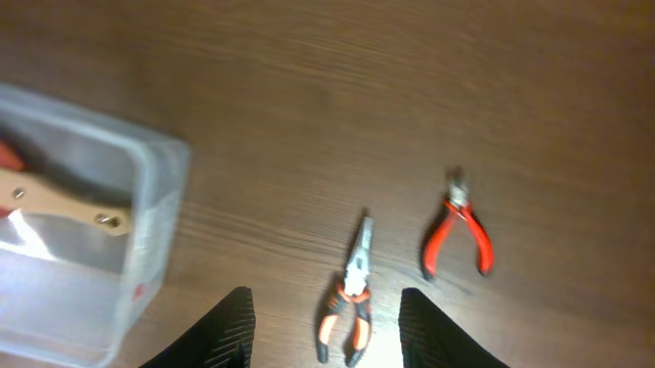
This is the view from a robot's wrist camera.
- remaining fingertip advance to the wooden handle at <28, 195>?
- About 8 inches
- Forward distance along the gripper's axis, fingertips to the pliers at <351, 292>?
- About 7 inches
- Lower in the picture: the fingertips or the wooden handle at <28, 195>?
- The fingertips
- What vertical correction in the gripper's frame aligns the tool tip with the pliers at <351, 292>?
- Down by 7 inches
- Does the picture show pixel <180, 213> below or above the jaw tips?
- Above
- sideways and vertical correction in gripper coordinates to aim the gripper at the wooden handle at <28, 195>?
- Left by 11 inches, down by 3 inches
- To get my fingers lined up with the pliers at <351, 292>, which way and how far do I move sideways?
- Right by 1 inch
